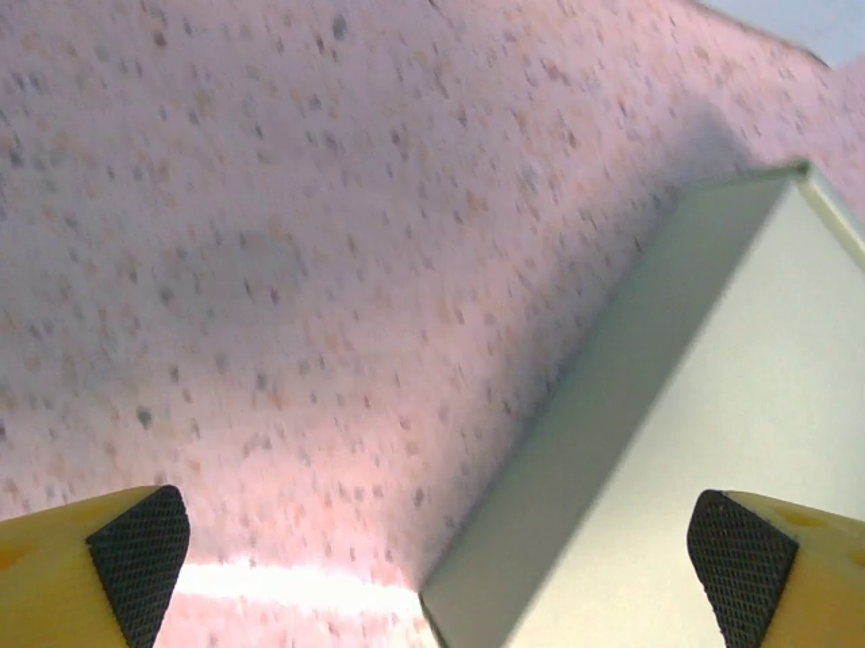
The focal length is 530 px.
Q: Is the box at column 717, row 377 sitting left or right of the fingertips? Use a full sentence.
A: Relative to my fingers, the box at column 717, row 377 is on my right.
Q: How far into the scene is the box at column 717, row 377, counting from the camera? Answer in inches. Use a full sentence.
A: Seen from the camera, the box at column 717, row 377 lies at a depth of 5.0 inches.
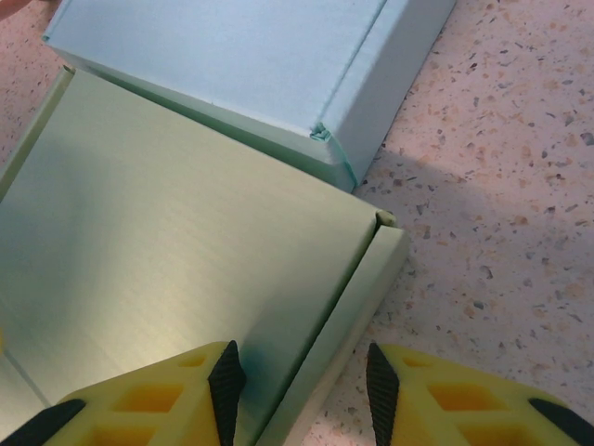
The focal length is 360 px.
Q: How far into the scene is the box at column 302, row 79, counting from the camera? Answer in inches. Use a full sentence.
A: Seen from the camera, the box at column 302, row 79 lies at a depth of 4.1 inches.
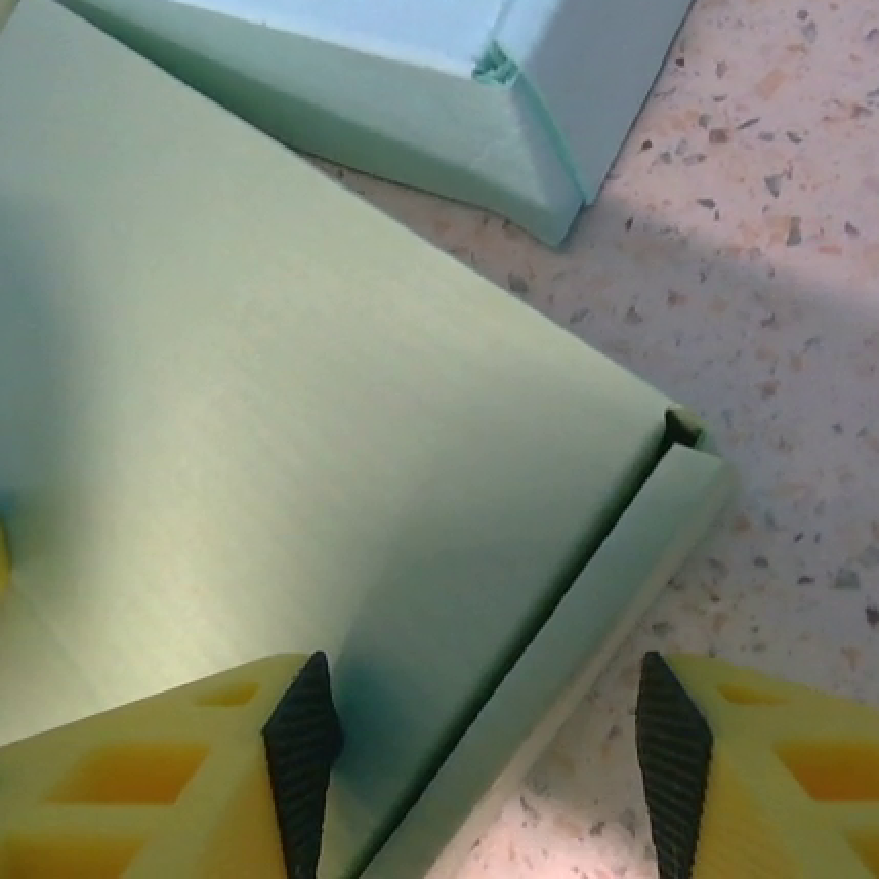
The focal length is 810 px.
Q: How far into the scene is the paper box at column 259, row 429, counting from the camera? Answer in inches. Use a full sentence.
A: Seen from the camera, the paper box at column 259, row 429 lies at a depth of 4.3 inches.
